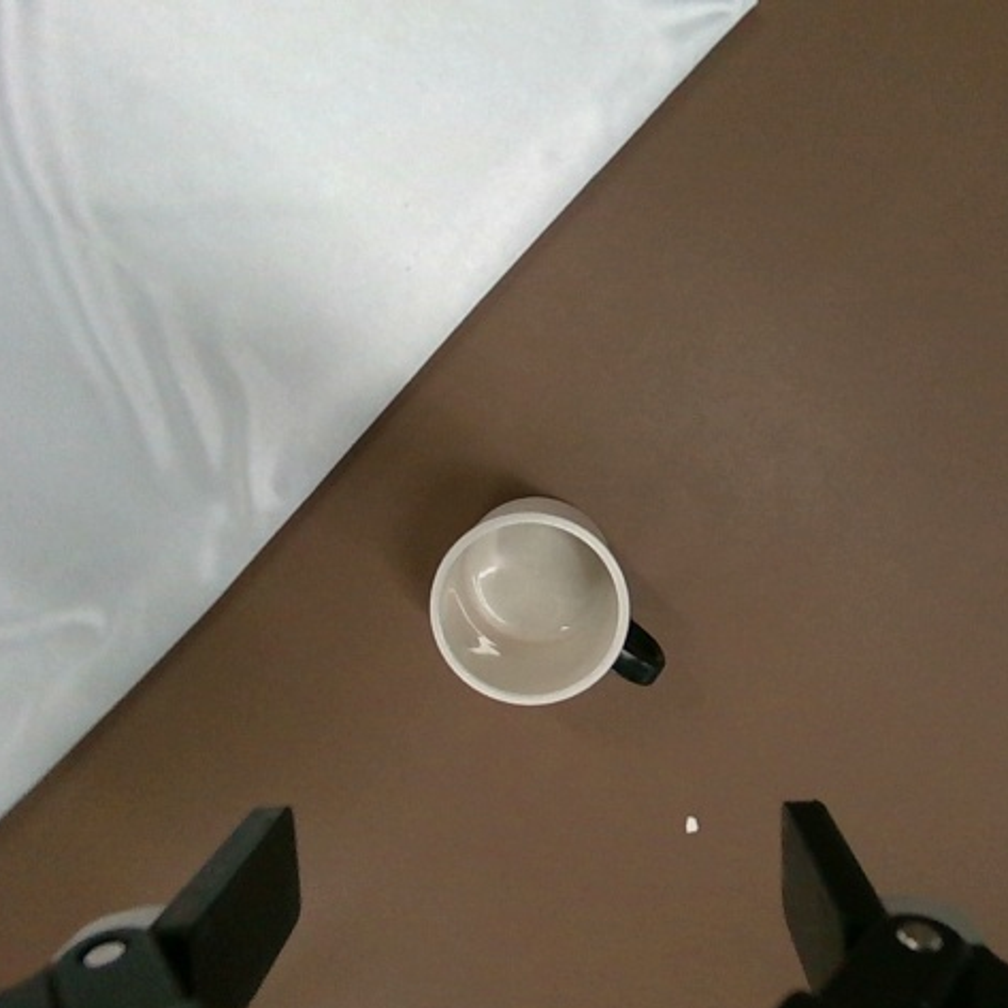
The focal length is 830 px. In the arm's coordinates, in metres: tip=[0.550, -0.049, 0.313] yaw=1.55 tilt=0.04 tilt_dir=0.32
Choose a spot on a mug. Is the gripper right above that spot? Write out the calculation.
Mug: pixel (529, 604)
Spot straight below the gripper: (564, 537)
Offset right in the picture ~ -0.021 m
Offset up in the picture ~ -0.039 m
Picture right, in the arm's axes = (cos(yaw), sin(yaw)) = (cos(1.55), sin(1.55)) = (0.021, 1.000)
Picture up, in the arm's axes = (-sin(yaw), cos(yaw)) = (-1.000, 0.021)
Move = offset right * picture right + offset up * picture up = -0.021 * (0.021, 1.000) + (-0.039) * (-1.000, 0.021) = (0.039, -0.022) m
Target = tip + move = (0.550, -0.049) + (0.039, -0.022) = (0.589, -0.071) m
Distance to move = sqrt(0.039**2 + (-0.022)**2) = 0.045 m
Lined up (within 0.02 m)? 0.045 >= 0.02, so no
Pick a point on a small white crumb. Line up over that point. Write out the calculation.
Small white crumb: pixel (693, 825)
Spot straight below the gripper: (564, 537)
Offset right in the picture ~ 0.076 m
Offset up in the picture ~ -0.182 m
Picture right, in the arm's axes = (cos(yaw), sin(yaw)) = (cos(1.55), sin(1.55)) = (0.021, 1.000)
Picture up, in the arm's axes = (-sin(yaw), cos(yaw)) = (-1.000, 0.021)
Move = offset right * picture right + offset up * picture up = 0.076 * (0.021, 1.000) + (-0.182) * (-1.000, 0.021) = (0.184, 0.072) m
Target = tip + move = (0.550, -0.049) + (0.184, 0.072) = (0.734, 0.023) m
Distance to move = sqrt(0.184**2 + 0.072**2) = 0.198 m
Lined up before moving (within 0.02 m)? 0.198 >= 0.02, so no
